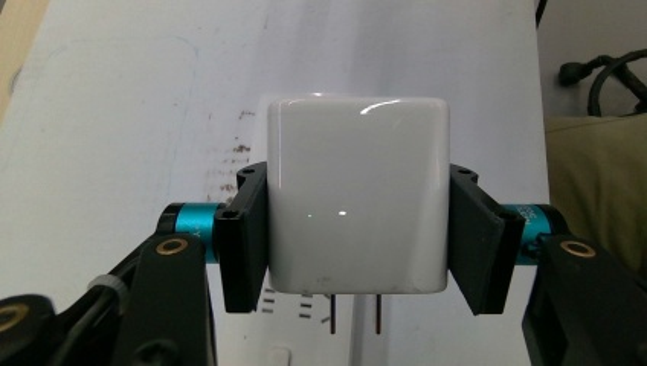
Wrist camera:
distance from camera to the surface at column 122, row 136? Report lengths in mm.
~307 millimetres
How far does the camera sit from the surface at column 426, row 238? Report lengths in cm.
~8.1 centimetres
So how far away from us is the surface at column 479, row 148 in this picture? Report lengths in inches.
~10.1 inches
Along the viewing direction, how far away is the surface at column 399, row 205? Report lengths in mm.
~79 millimetres
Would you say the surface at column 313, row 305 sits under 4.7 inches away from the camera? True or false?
False
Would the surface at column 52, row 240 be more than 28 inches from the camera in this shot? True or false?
False
